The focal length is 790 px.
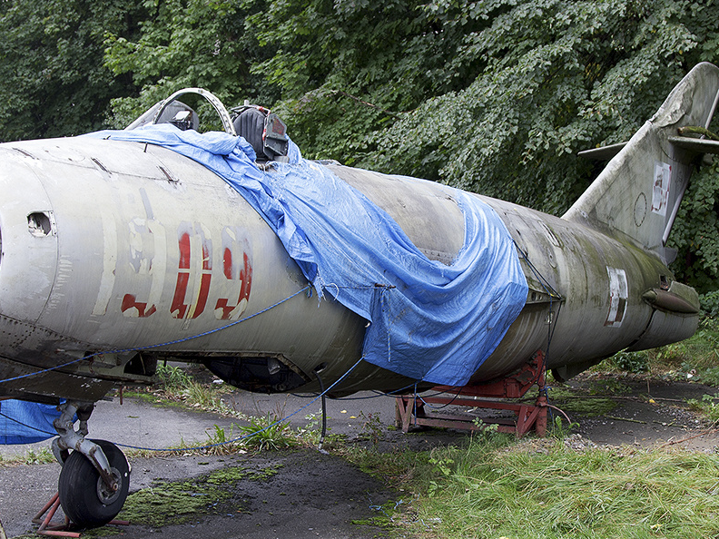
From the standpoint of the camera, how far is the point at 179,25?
1872 cm

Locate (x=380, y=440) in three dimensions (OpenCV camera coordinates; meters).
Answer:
(0.23, 1.83, 8.37)

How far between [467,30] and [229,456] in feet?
32.9

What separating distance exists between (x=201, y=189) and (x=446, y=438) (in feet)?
15.5

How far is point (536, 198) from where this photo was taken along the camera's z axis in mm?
13600

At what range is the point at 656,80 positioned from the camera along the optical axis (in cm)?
1128

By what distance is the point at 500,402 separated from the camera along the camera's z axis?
769cm

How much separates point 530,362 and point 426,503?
7.32 feet

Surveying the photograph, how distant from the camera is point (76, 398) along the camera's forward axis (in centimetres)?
479

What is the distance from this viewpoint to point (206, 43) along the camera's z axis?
1848 cm

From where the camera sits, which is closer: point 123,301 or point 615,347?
point 123,301

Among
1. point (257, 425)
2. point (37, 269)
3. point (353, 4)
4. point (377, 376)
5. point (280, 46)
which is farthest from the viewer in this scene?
point (280, 46)

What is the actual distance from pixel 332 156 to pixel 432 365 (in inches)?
368

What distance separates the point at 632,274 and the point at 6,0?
22.2m

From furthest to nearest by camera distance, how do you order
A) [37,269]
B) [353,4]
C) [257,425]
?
1. [353,4]
2. [257,425]
3. [37,269]

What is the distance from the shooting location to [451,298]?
240 inches

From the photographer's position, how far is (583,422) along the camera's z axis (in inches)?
346

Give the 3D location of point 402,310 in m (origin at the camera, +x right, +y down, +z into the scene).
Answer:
(0.32, 0.30, 5.74)

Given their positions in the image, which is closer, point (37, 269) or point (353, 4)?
point (37, 269)

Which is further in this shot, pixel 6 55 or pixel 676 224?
pixel 6 55

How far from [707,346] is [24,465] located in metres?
9.88

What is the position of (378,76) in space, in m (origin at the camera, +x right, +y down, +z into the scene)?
(0.37, -3.76, 15.41)

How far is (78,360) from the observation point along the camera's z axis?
175 inches
